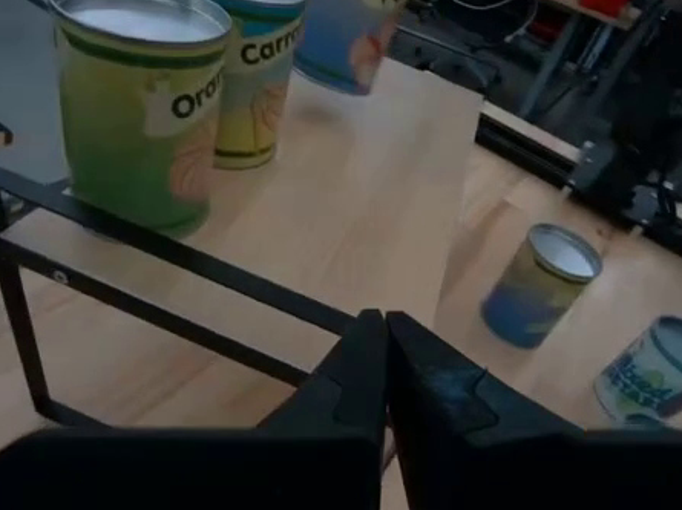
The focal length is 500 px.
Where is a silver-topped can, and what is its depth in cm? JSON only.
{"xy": [554, 267], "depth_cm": 40.6}
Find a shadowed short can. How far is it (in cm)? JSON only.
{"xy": [143, 32], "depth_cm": 18.7}
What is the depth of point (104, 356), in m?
0.353
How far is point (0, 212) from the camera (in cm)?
21.2
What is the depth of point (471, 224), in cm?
60.7
